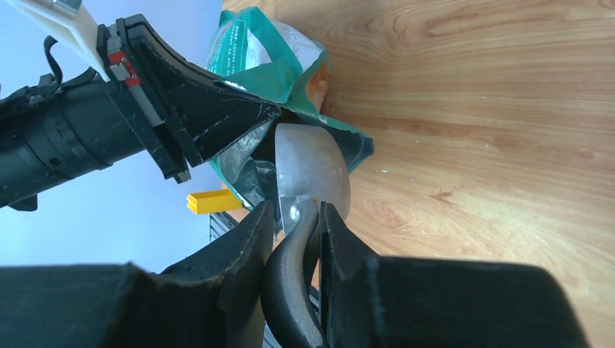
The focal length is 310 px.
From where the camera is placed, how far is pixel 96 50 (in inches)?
6.50

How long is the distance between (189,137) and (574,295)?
0.297m

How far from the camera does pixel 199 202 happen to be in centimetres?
61.6

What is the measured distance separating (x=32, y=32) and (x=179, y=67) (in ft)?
2.068

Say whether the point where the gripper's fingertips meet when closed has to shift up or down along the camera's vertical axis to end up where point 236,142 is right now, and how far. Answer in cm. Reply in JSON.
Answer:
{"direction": "up", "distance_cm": 4.3}

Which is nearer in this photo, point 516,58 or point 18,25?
point 516,58

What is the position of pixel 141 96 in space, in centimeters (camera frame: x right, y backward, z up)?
(-9.5, -18.1, 4.4)

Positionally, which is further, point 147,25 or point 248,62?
point 248,62

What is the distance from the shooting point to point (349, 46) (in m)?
0.386

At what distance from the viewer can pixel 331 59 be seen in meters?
0.414

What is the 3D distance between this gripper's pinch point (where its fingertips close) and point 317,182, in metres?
0.025

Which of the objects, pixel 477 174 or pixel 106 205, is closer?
pixel 477 174

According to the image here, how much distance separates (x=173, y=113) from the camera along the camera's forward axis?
205 mm

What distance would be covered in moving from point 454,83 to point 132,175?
0.729 m

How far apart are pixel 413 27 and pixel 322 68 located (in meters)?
0.102

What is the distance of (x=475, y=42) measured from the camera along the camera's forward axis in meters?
0.263

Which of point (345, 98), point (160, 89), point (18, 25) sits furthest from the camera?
point (18, 25)

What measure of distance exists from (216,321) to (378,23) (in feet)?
1.178

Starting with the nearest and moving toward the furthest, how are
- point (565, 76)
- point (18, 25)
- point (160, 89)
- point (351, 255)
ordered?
point (351, 255), point (160, 89), point (565, 76), point (18, 25)

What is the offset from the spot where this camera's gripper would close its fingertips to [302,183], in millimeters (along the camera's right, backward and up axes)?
(5, -15, 12)

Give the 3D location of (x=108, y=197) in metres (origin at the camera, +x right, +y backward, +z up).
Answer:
(-0.462, -0.729, -0.060)

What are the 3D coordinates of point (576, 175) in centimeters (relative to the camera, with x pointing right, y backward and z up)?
(19.0, -21.4, -0.2)

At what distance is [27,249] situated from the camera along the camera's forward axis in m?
0.662

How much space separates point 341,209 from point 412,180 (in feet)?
0.591

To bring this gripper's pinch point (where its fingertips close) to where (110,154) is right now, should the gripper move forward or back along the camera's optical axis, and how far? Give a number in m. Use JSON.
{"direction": "forward", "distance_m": 0.053}

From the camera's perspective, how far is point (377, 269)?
34mm

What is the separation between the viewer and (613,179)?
200 mm
